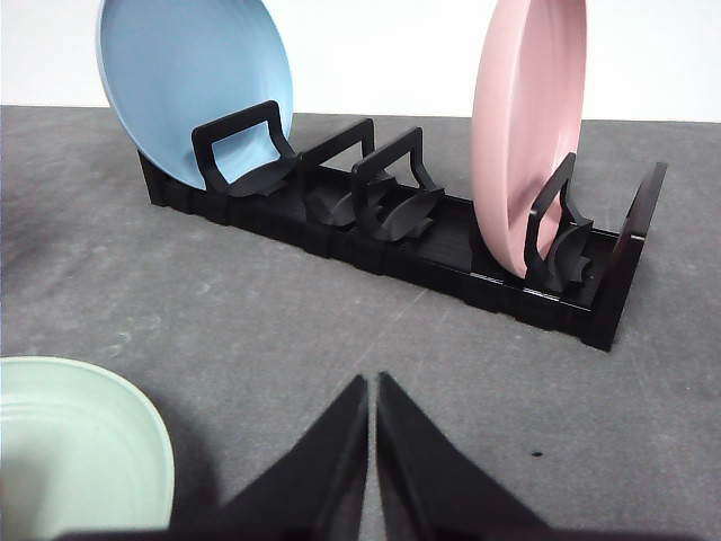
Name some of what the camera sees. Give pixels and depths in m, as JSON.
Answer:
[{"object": "blue round plate", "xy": [197, 86], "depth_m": 0.457}, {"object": "black slotted dish rack", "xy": [452, 253], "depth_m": 0.394}, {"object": "pink round plate", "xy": [525, 124], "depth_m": 0.363}]

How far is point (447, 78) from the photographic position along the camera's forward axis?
2.198ft

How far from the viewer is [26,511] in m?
0.217

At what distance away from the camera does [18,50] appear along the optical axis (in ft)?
2.306

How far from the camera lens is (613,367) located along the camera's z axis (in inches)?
11.56

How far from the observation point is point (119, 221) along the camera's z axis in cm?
44.3

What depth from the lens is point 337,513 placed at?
0.075 m

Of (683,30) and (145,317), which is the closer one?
(145,317)

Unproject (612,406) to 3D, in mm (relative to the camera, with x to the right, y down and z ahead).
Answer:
(127, 72, 270)

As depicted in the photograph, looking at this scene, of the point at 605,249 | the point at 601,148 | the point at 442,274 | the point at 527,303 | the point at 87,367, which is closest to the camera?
the point at 87,367

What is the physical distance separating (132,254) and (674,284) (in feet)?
1.322

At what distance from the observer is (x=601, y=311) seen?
29.8cm

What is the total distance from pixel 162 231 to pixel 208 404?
0.208 m

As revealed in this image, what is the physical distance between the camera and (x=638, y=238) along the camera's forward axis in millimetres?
271

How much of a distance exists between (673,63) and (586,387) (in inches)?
21.05

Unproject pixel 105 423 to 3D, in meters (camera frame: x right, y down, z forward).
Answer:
(-0.129, 0.075, 0.249)

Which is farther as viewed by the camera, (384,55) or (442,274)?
(384,55)

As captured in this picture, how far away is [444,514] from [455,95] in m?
0.674
